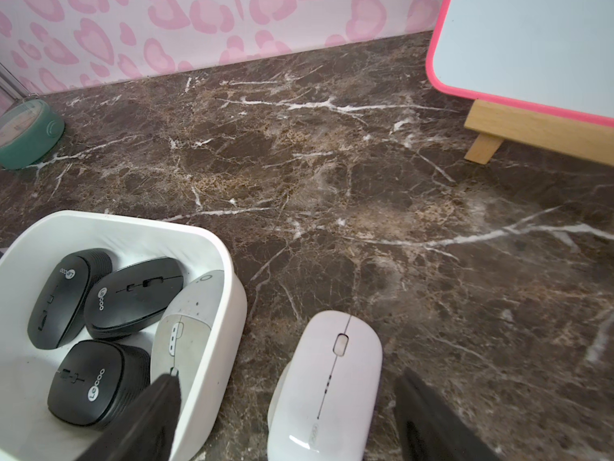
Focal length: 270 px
How much lateral travel brings the tool tip in line with the smooth white mouse at [322, 407]? -> Approximately 2.3 centimeters right.
The black mice at [56, 319] left of the gripper? True or false? -> true
How far is the fingertip position from the slim mouse at [184, 328]? -> roughly 13.2 centimeters
How far ahead of the fingertips, along the gripper's axis, is the smooth white mouse at [322, 407]? -> The smooth white mouse at [322, 407] is 4.3 centimeters ahead.
How far is the black mice at [56, 319] in front of your fingers, counting only the direction they point? -> Roughly 13.1 centimeters ahead of the tips.
camera view, up or down, to get the fingers pointed at the smooth white mouse at [322, 407] -> Direction: down.
